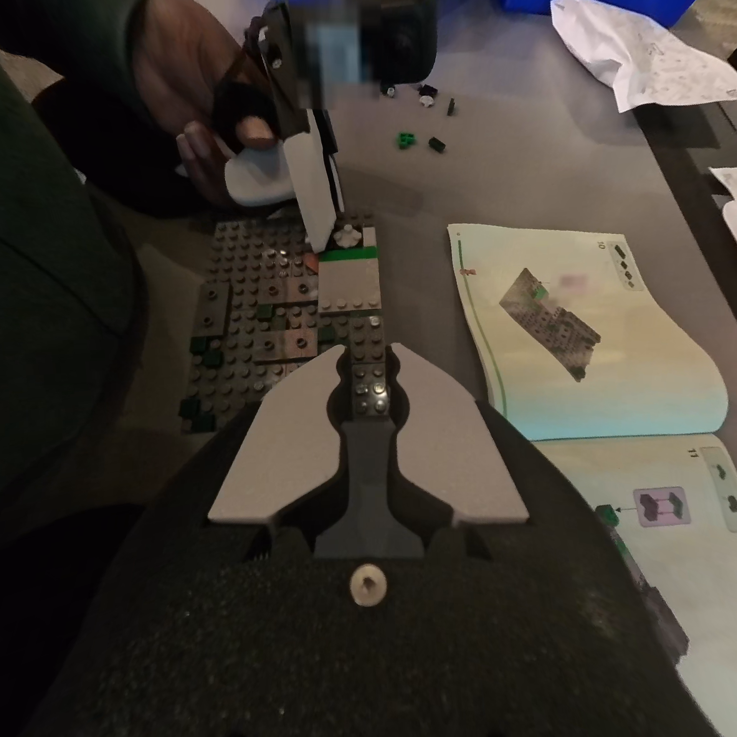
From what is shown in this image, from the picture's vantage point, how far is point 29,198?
147 millimetres

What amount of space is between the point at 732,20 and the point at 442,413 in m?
4.06

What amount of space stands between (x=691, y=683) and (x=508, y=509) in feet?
0.78

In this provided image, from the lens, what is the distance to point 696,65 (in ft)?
1.22

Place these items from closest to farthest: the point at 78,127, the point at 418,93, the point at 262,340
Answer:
the point at 262,340 < the point at 78,127 < the point at 418,93

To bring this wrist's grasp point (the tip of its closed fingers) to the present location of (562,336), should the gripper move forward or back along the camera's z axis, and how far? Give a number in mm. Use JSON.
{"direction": "forward", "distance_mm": 90}

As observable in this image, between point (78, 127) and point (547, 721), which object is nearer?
point (547, 721)

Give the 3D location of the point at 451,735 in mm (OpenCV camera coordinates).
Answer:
(10, 43, 36)

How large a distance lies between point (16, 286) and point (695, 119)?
26.30 inches

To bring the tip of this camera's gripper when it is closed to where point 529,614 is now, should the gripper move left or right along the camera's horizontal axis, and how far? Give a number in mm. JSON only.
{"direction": "right", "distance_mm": 24}

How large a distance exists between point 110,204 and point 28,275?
0.14 m

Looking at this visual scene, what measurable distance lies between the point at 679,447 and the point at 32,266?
404mm

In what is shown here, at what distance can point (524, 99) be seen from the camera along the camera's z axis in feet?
1.17

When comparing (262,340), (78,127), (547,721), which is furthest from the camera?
(78,127)

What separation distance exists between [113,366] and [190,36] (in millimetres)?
200

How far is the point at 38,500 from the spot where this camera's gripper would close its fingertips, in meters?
0.20

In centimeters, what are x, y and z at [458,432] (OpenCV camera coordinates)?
(2.4, 1.7, 8.3)

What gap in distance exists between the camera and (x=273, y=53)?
0.510 ft

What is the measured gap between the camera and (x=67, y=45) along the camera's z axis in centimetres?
19.2

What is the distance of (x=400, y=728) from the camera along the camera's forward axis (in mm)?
37

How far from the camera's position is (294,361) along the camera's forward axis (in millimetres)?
148

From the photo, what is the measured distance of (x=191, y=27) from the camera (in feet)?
0.57

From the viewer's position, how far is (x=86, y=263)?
0.17 m

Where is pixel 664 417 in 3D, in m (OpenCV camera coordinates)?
(0.212, 0.035, 0.221)

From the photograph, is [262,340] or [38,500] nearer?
[262,340]

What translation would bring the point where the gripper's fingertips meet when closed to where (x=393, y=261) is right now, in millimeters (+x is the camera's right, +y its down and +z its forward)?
(21, -81, 114)

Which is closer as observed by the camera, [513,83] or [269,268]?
[269,268]
